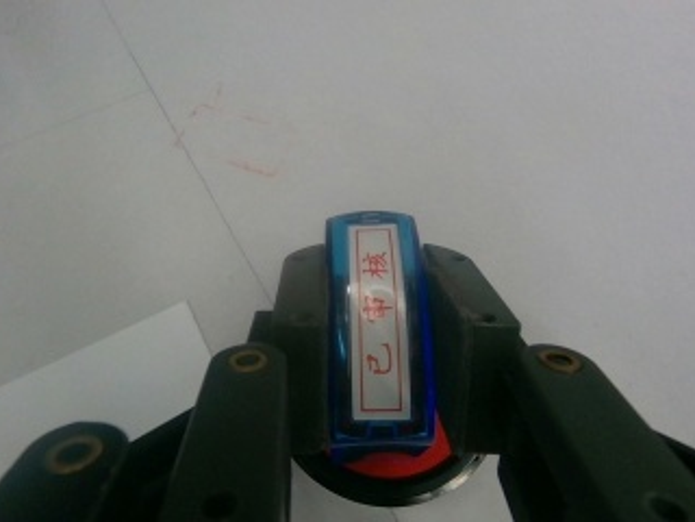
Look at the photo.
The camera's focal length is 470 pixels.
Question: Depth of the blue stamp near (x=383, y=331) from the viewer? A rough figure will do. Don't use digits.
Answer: eight centimetres

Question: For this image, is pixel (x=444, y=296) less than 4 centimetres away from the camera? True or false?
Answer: false

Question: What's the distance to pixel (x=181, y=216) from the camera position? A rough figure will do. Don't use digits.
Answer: seventeen centimetres

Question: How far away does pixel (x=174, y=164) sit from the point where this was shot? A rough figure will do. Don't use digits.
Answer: eighteen centimetres

